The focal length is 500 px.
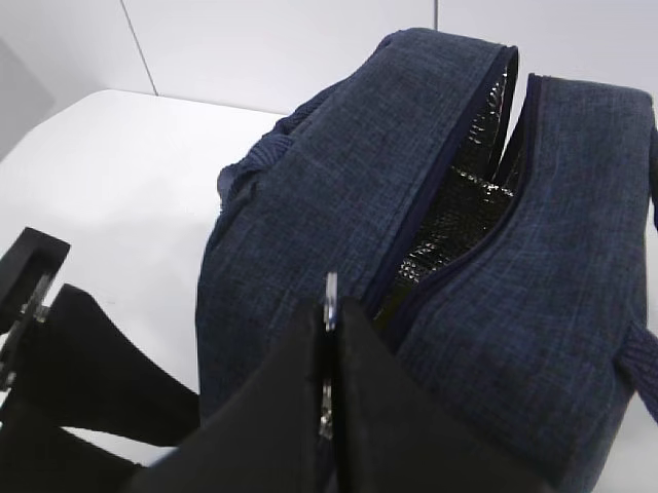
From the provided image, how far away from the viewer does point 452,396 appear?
127mm

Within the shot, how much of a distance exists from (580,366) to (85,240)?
47.1 centimetres

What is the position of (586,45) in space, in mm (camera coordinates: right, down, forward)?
(208, -148, 414)

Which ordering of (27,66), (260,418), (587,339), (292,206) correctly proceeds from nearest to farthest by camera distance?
(260,418)
(587,339)
(292,206)
(27,66)

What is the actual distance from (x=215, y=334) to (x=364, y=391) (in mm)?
88

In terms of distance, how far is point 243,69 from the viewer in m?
0.61

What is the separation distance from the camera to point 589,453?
0.384 ft

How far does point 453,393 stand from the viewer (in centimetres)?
12.7

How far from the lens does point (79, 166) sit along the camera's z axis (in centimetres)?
60.8

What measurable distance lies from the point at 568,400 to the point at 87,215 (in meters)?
0.51

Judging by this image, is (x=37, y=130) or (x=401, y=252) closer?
(x=401, y=252)

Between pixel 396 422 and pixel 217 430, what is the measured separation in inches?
0.98

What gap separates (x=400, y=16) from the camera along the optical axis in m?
0.47

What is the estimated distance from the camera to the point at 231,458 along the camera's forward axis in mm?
63

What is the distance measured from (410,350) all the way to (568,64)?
384 mm

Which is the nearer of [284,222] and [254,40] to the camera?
[284,222]

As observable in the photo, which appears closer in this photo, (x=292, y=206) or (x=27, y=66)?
(x=292, y=206)

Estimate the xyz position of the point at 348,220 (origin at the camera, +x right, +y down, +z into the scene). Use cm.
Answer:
(0.5, -0.2, 15.7)

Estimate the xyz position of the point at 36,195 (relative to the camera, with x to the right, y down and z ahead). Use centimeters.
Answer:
(-33.2, -3.6, 57.3)

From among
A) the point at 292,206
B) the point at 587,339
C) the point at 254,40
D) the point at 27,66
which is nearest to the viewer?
the point at 587,339

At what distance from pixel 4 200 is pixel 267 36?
1.150 ft

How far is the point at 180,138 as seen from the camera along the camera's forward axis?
2.030 ft

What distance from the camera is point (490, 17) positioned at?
0.44 m
